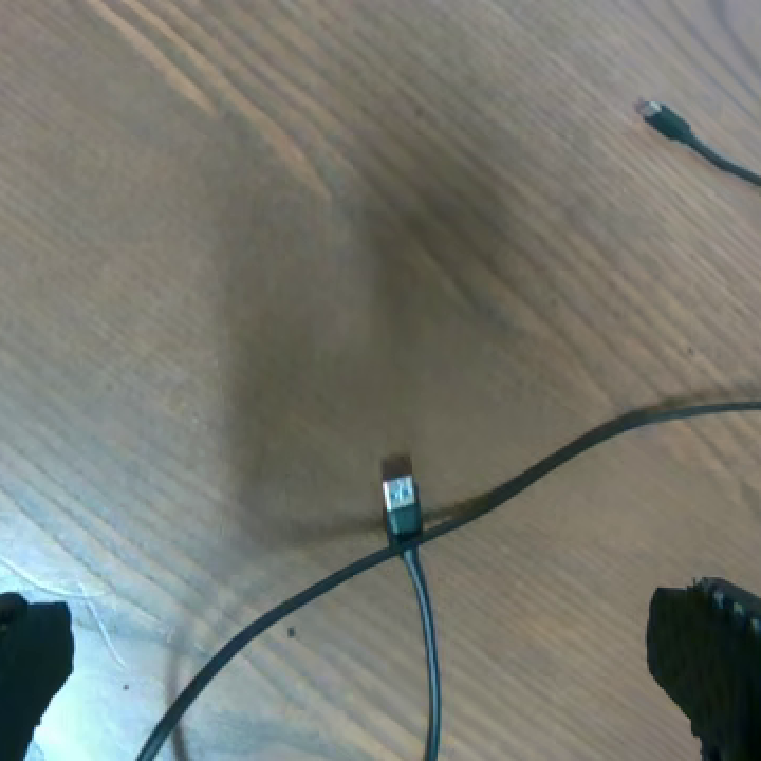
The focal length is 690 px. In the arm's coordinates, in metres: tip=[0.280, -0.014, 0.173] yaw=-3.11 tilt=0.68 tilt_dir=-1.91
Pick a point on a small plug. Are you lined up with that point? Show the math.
Small plug: at (660, 117)
Going straight down, the gripper lands at: (225, 542)
Offset right in the picture ≈ 0.212 m
Offset up in the picture ≈ 0.211 m
Picture right, in the arm's axes = (cos(yaw), sin(yaw)) = (cos(-3.11), sin(-3.11)) = (-1.000, -0.032)
Picture up, in the arm's axes = (-sin(yaw), cos(yaw)) = (0.032, -1.000)
Move = offset right × picture right + offset up × picture up = 0.212 × (-1.000, -0.032) + 0.211 × (0.032, -1.000) = (-0.205, -0.218) m
Target = tip + move = (0.280, -0.014) + (-0.205, -0.218) = (0.075, -0.232) m
Distance to move = √((-0.205)² + (-0.218)²) = 0.299 m
Lined up (within 0.02 m)? 0.299 ≥ 0.02, so no
